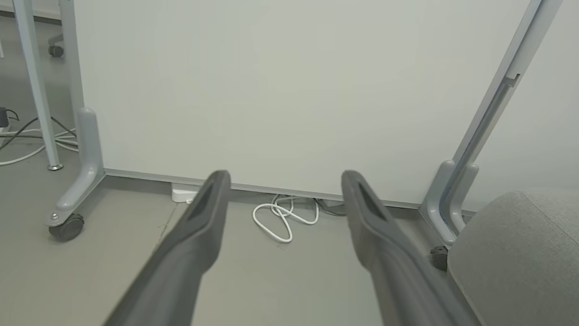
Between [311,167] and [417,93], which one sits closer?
[417,93]

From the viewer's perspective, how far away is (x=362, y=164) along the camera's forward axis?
0.827m

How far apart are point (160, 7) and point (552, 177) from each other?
1.169 meters

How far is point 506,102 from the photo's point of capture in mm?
750

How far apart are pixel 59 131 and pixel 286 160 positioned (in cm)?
86.8

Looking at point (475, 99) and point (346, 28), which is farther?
point (475, 99)

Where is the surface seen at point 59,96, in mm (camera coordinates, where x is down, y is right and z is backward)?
(-296, -1025, -1321)

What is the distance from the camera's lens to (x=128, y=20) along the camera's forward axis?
0.615 meters

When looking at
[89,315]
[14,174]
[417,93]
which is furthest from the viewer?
[14,174]

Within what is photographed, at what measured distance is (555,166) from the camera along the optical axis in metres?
0.862

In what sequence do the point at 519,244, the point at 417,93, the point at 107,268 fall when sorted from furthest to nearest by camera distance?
the point at 417,93
the point at 107,268
the point at 519,244

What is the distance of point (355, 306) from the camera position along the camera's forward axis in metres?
0.659

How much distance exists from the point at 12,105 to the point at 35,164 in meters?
0.492

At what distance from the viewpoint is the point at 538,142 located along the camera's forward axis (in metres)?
0.817

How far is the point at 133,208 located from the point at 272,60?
1.729 feet

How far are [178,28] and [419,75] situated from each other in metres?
0.559

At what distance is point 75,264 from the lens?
62.1cm

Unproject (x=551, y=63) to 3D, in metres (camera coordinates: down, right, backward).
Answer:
(-0.247, 0.648, -0.698)

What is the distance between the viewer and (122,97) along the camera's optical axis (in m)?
0.698

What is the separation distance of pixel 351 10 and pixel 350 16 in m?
0.012

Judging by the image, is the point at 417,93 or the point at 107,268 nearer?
the point at 107,268

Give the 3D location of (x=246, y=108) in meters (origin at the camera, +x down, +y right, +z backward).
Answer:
(-0.132, -0.104, -0.727)

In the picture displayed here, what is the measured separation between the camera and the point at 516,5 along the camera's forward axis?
0.632m
